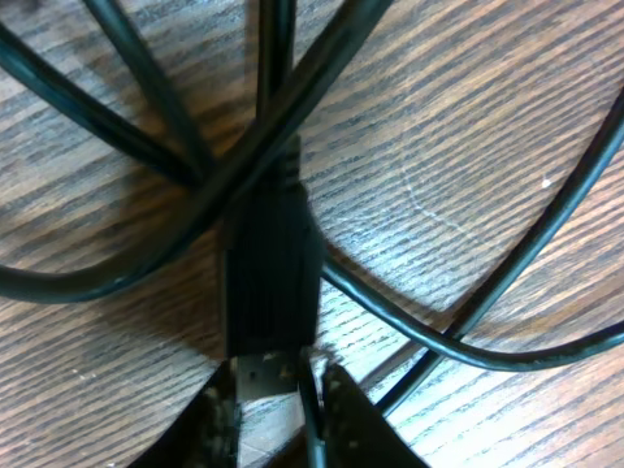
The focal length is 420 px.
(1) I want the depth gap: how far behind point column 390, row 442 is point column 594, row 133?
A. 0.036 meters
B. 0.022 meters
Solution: A
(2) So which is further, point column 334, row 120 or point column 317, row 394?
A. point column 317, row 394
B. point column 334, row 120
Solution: A
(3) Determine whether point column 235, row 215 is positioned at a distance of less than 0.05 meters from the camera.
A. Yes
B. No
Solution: B
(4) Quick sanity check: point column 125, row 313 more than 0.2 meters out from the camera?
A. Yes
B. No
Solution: B
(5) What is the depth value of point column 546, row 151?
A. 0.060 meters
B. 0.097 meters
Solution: B
